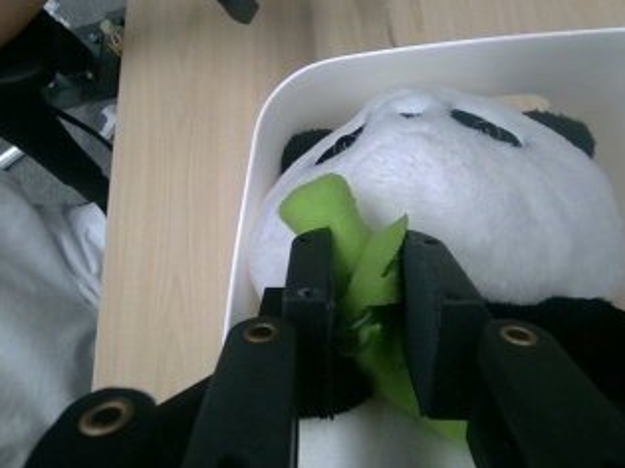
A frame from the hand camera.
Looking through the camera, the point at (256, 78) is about 38.3 centimeters away.
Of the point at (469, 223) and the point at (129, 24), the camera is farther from the point at (129, 24).
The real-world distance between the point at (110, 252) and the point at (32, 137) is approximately 23.2 centimeters.
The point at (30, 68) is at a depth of 40.5 centimeters.
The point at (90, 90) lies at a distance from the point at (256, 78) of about 115.5 centimeters.
